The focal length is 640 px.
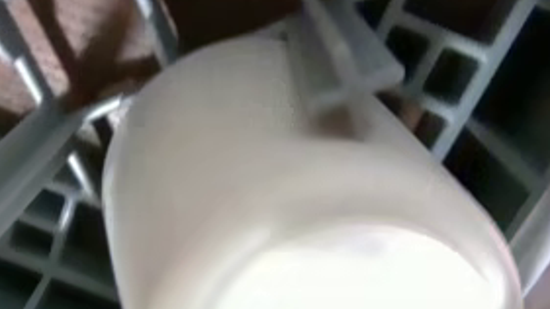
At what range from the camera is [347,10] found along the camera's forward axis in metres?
0.152

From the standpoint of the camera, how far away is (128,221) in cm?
11.6

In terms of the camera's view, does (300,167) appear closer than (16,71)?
Yes

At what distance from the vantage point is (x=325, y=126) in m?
0.107

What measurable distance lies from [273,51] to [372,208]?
56mm

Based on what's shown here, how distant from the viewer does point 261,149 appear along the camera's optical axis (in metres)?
0.103

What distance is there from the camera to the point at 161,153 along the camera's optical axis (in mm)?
118

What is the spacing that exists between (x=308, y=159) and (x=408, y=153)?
18 millimetres

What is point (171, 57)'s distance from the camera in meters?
0.159

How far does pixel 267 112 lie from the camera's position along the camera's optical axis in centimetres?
11.4

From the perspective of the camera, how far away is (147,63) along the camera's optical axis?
177mm

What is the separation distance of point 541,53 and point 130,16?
0.335 feet

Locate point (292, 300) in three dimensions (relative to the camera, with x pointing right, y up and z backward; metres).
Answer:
(0.002, -0.021, -0.091)

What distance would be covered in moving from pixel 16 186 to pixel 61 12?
0.210ft

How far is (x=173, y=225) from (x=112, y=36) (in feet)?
0.297

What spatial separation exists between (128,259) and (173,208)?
0.051ft

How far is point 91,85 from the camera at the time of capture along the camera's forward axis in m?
0.179

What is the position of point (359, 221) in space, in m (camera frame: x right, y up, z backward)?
(0.011, -0.009, -0.088)

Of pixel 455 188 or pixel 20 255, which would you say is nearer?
pixel 455 188

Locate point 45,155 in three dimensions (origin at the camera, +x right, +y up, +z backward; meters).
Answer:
(-0.055, 0.000, -0.146)
